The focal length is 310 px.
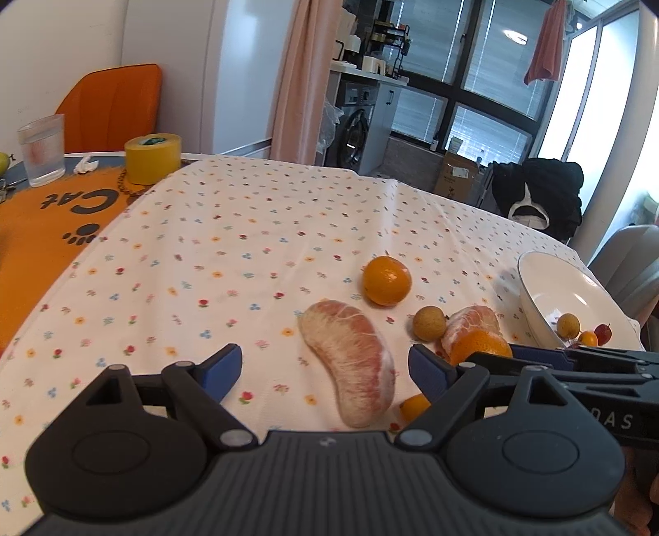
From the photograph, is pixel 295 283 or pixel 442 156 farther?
pixel 442 156

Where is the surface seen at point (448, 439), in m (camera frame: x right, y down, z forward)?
(0.029, 0.039, 0.061)

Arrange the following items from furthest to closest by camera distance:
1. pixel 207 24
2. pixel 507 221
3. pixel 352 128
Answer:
1. pixel 352 128
2. pixel 207 24
3. pixel 507 221

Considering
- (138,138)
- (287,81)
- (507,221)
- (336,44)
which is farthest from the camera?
(336,44)

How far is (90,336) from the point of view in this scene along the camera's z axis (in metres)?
0.155

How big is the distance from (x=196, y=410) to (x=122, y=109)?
3.310 feet

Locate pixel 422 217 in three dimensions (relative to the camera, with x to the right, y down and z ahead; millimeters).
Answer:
(127, -77, 387)

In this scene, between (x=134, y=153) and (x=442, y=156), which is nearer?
(x=134, y=153)

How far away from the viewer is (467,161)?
2192 millimetres

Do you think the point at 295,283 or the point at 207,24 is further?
the point at 207,24

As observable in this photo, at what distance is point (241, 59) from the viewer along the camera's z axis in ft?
2.330

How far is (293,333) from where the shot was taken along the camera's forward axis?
0.648ft

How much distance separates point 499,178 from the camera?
40.25 inches

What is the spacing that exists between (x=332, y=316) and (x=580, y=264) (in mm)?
513

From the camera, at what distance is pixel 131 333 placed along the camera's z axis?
16.6cm

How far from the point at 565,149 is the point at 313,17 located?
1606 mm

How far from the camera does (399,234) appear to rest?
33.2 centimetres

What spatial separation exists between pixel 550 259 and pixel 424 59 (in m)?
2.673

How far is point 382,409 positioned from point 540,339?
16.5cm

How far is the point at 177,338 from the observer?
0.545 ft

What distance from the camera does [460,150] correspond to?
2382mm

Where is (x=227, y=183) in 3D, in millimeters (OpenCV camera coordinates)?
(-120, -111, 347)

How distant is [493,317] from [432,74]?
2745 millimetres
